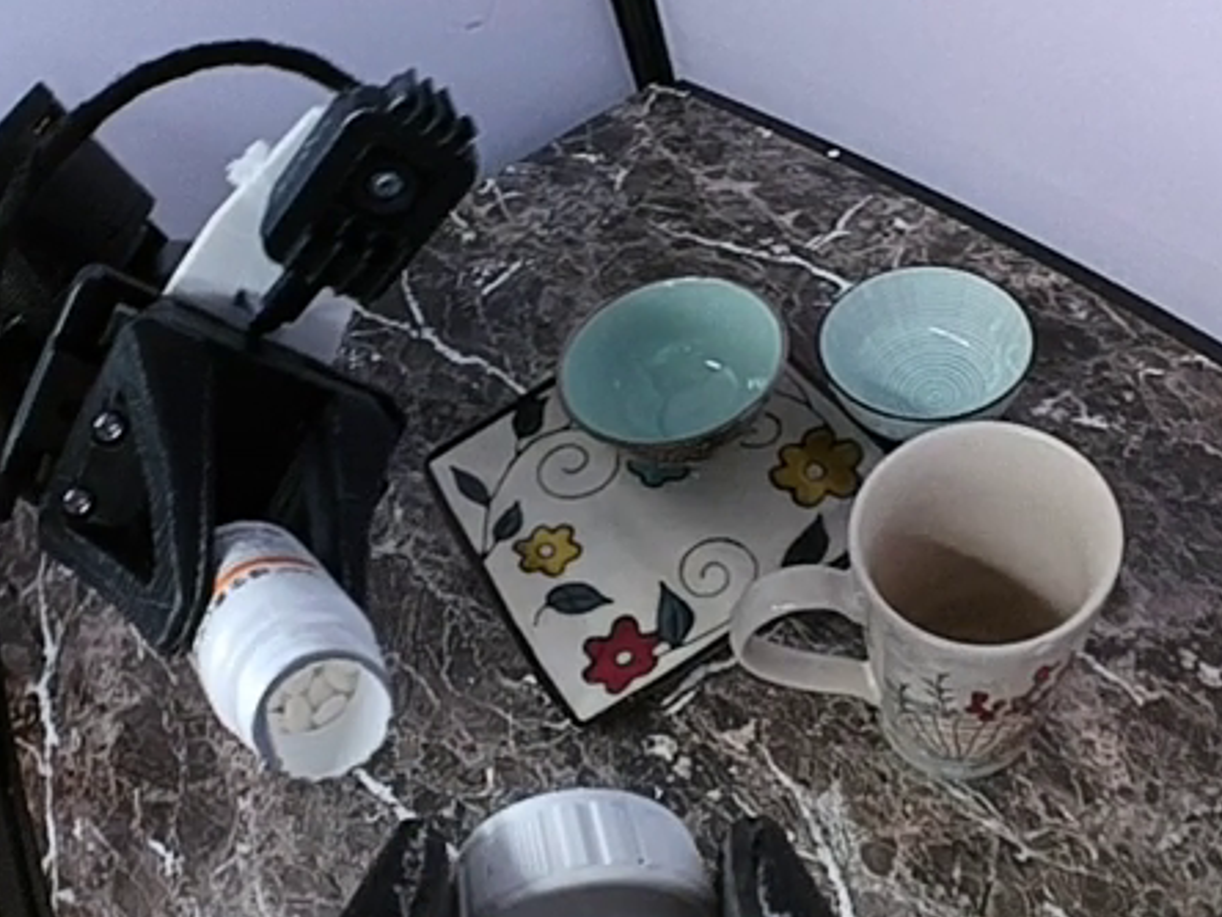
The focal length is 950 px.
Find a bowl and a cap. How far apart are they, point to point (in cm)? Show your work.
Bowl: pixel (672, 362), depth ≈ 51.6 cm
Cap: pixel (582, 910), depth ≈ 8.4 cm
Difference across the image ≈ 8.1 cm
Depth difference = 51.6 - 8.4 = 43.2 cm
Straight-line distance = sqrt(difference across the image^2 + depth difference^2) = sqrt(8.1^2 + 43.2^2) = 44.0 cm
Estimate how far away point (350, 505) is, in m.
0.211
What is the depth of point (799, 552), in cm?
44.7
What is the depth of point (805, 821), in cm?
36.4
